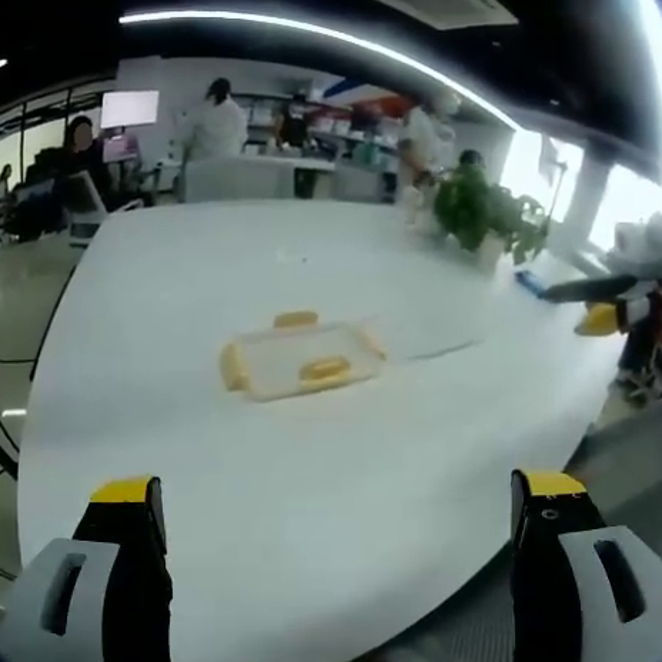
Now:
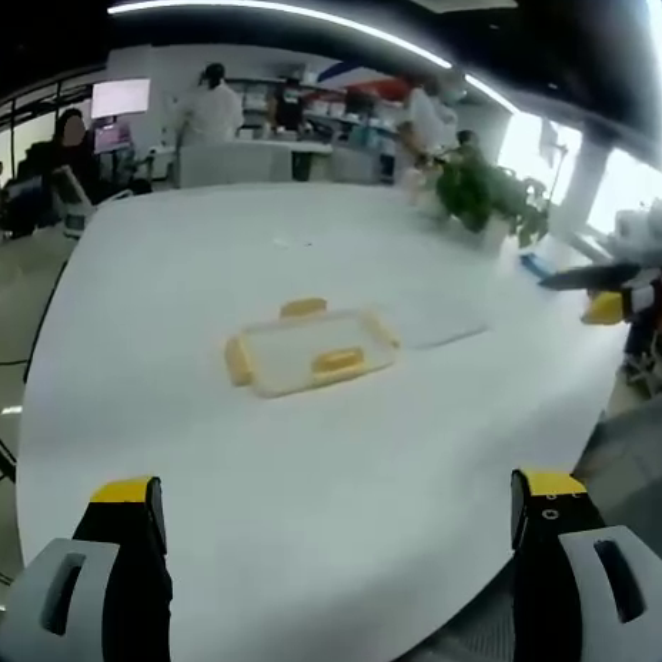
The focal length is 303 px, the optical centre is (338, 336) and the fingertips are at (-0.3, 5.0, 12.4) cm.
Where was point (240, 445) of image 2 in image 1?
[230, 444]
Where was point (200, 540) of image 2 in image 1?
[198, 541]
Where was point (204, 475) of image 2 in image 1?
[196, 470]
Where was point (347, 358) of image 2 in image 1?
[334, 367]
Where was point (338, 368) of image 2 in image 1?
[326, 376]
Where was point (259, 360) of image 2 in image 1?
[252, 367]
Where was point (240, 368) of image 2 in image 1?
[233, 374]
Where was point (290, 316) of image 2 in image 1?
[283, 326]
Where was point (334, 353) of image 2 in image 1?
[322, 362]
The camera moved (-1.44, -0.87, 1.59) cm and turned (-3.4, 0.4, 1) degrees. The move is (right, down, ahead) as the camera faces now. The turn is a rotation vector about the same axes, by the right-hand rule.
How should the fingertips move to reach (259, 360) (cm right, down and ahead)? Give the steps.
In image 1: (252, 367)
Lens distortion: too large to triangulate
Depth ~ 32.6 cm
Right of the camera = (x - centre x) * depth / focal length = (259 - 338) * 32.6 / 303 = -8.5 cm
Down from the camera = (y - centre y) * depth / focal length = (360 - 336) * 32.6 / 303 = 2.6 cm
Offset = (right, down, depth) - fingertips = (-8.5, 2.6, 32.6) - (-0.3, 5.0, 12.4) = (-8.2, -2.4, 20.2) cm
Between the fingers? no
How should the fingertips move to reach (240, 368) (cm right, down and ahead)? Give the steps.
In image 1: (233, 374)
Lens distortion: small
Without the rotation = (233, 374) rotated by (3.4, -0.4, -1) degrees = (232, 358)
Parallax in y = 358 - 368 = -10 px
Pixels from centre = 358 - 336 = 22 px
Depth = (focal length * move down - pixels from centre * move ahead) / parallax = (303 * (-0.87) - 22 * 1.59) / (-10) = (-263.61 - 34.98) / (-10) = -298.59 / (-10) = 29.9 cm
Right of the camera ~ -10.0 cm
Down from the camera ~ 3.3 cm
Offset = (right, down, depth) - fingertips = (-10.0, 3.3, 29.9) - (-0.3, 5.0, 12.4) = (-9.7, -1.7, 17.5) cm
Between the fingers? no
